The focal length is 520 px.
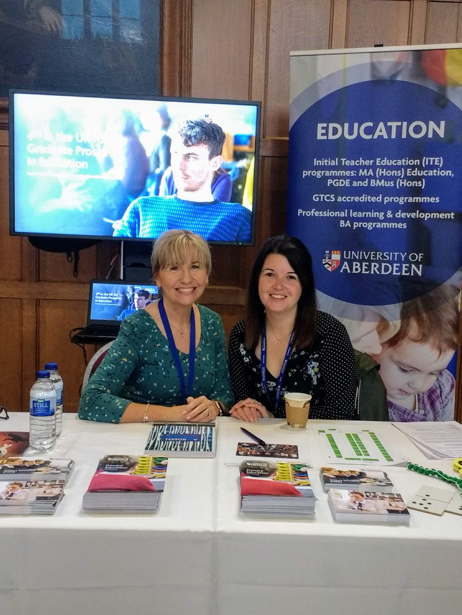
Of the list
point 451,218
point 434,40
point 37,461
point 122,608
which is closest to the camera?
point 122,608

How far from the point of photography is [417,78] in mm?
2607

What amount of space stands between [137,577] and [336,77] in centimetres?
254

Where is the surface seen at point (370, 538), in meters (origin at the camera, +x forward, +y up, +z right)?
(0.93, -0.42, 0.25)

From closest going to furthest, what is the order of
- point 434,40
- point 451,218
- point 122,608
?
1. point 122,608
2. point 451,218
3. point 434,40

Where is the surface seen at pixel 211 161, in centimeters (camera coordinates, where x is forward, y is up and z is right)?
(278, 78, -11)

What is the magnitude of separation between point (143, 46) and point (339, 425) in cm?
258

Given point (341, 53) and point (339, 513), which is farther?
point (341, 53)

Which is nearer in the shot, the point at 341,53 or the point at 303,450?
the point at 303,450

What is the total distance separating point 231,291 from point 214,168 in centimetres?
76

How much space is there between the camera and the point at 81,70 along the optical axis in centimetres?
311

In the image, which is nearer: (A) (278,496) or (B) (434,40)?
(A) (278,496)

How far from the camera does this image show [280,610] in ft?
3.04

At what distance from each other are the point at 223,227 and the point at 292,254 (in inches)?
39.4

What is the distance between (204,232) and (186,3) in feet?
4.55

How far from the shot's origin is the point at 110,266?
319 cm

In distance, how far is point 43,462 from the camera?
3.82ft

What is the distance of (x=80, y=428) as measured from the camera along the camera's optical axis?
1495 millimetres

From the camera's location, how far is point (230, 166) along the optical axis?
279 cm

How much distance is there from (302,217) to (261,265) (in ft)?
3.18

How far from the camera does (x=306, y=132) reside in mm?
2762

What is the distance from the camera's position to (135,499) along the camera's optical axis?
1.00 meters

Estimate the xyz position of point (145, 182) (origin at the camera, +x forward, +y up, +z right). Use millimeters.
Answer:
(2777, 670, -458)
